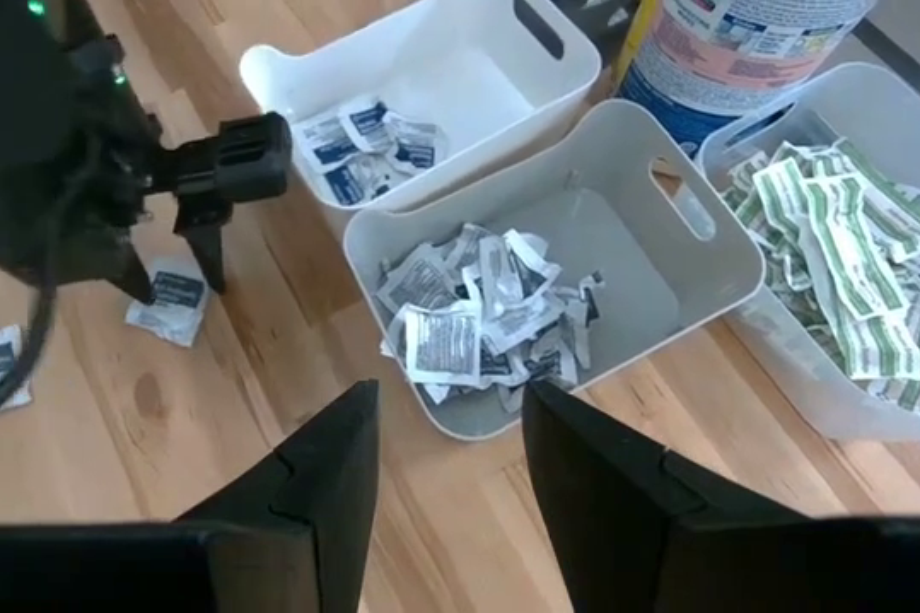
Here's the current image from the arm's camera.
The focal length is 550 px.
1. Looking at the image, how far left or right of the fingertips is the small silvery-white sachet seen at (169, 316)?
1. 16.6 cm to the left 2. 16.6 cm to the right
1
2. Range to the green-and-white strip packet seen at (867, 287)?
1. 18.9 cm 2. 50.3 cm 3. 82.2 cm 4. 30.8 cm
4
3. After a 15 cm push forward along its pointing axis, is the end effector still shy of the small silvery-white sachet seen at (169, 316)?
1. Yes 2. No
1
4. gripper to the green-and-white strip packet seen at (867, 287): go left or go right?
1. right 2. left
1
